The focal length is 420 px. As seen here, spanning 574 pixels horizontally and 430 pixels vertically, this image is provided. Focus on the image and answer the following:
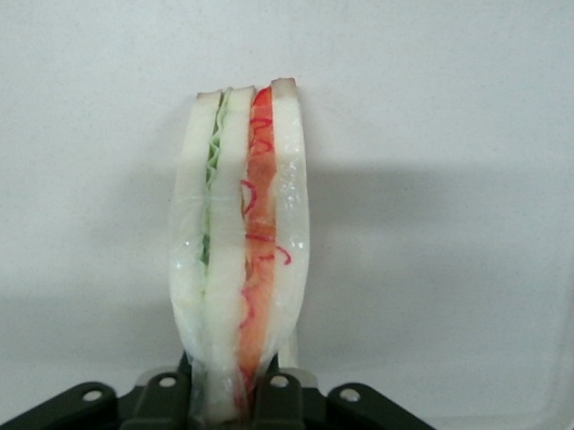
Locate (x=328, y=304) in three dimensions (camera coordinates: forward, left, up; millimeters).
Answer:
(228, -22, -48)

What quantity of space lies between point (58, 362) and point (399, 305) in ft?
0.624

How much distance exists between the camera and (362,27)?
0.193m

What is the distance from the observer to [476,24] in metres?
0.196

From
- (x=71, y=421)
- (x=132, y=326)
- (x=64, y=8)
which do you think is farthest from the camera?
(x=132, y=326)

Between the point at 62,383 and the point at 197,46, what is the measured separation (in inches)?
7.68

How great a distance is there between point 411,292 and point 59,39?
0.214 meters

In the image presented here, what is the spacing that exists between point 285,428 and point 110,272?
0.509 feet

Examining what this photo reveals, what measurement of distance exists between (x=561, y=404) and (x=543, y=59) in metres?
0.198

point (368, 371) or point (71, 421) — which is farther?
point (368, 371)

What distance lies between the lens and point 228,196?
14.2 cm

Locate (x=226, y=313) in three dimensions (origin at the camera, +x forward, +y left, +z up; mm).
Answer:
(127, 19, -30)

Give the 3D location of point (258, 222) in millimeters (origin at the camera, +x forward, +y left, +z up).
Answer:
(138, 9, -2)

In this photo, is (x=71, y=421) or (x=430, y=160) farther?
(x=430, y=160)

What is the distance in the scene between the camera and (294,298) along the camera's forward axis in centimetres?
13.3

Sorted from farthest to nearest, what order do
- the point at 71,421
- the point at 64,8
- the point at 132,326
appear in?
the point at 132,326 → the point at 64,8 → the point at 71,421

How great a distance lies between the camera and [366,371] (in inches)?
9.48

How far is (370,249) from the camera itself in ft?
0.727

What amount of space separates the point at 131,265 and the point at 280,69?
124 millimetres

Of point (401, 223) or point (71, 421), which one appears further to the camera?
point (401, 223)

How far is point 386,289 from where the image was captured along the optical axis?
8.99 inches

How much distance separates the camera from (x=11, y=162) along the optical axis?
7.75 inches

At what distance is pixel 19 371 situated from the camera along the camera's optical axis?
224 mm
